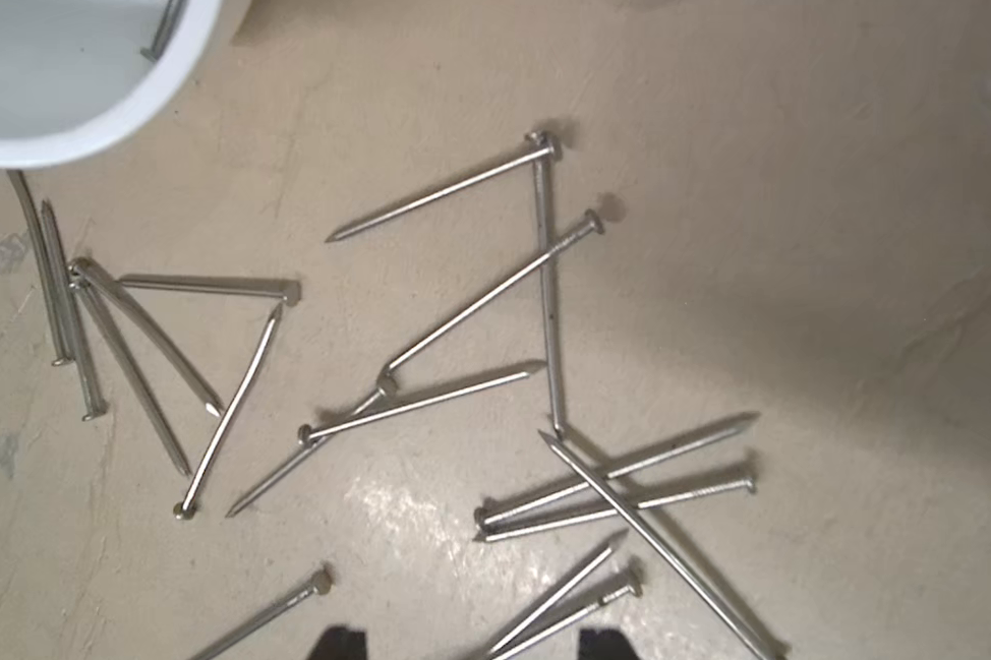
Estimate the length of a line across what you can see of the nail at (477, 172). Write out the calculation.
Real size ≈ 6.4 cm
Edge pixels: (347, 222), (555, 143)
Apparent size = √((555 - 347)² + (222 - 143)²) = 222 px
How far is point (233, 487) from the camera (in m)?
0.22
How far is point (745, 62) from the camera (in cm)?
15.9
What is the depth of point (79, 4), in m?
0.19
